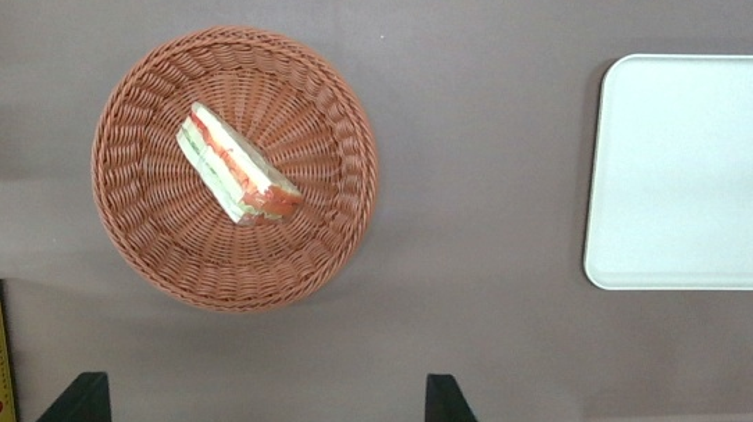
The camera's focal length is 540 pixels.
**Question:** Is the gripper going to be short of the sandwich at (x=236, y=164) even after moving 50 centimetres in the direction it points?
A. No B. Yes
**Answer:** A.

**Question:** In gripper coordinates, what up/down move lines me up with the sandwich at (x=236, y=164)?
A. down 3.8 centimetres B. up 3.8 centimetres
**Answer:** B.

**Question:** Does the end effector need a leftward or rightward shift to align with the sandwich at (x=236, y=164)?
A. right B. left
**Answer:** B.

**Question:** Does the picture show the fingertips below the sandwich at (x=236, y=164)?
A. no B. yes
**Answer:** B.

